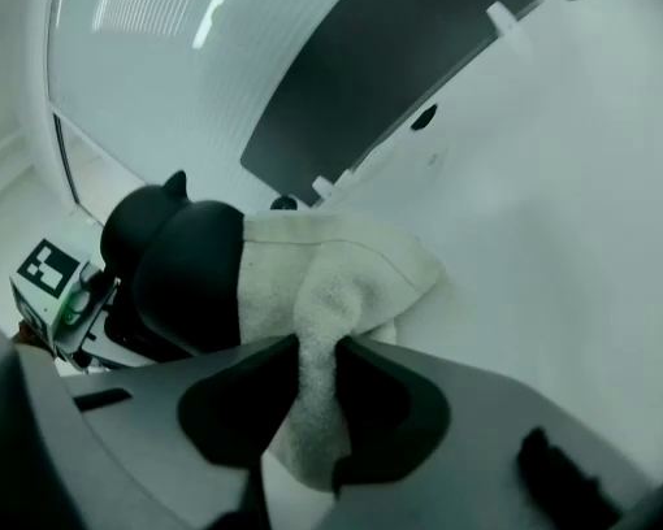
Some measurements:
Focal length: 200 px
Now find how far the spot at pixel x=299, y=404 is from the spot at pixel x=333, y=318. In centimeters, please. Roughly 5.3 cm.
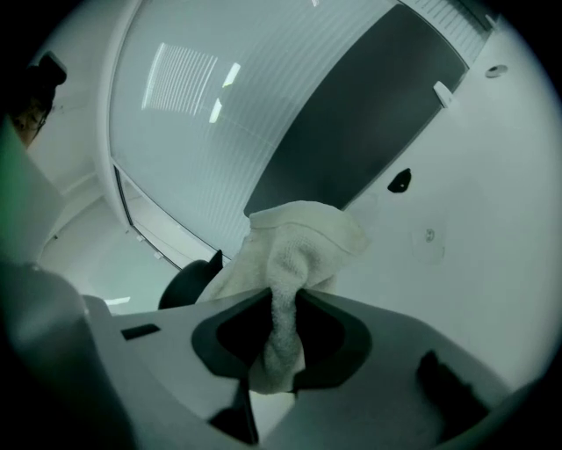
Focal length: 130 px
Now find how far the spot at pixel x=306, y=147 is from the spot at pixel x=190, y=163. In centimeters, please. Roughly 45.7 cm.
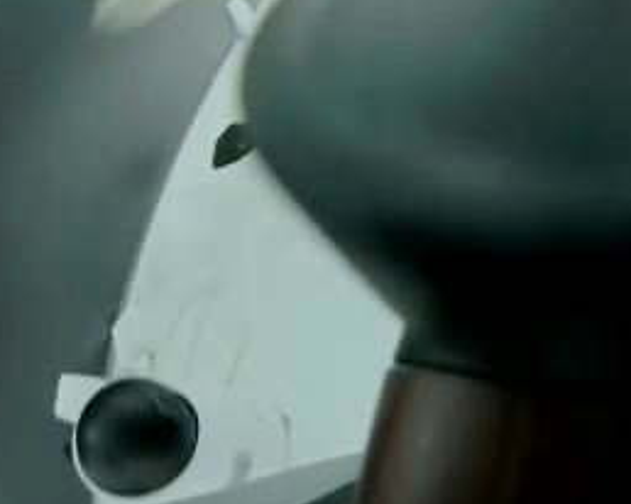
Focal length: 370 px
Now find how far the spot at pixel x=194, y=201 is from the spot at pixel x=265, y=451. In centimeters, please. Roughly 25.1 cm.
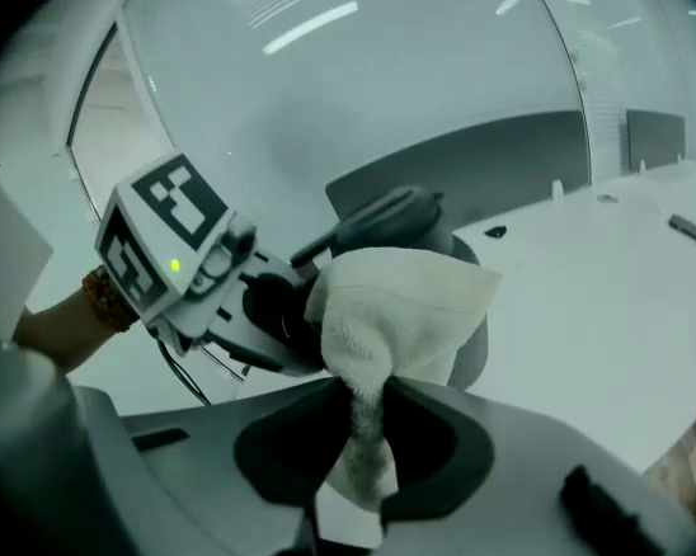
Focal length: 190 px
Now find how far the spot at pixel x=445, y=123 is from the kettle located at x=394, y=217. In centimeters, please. Roughly 47.7 cm.
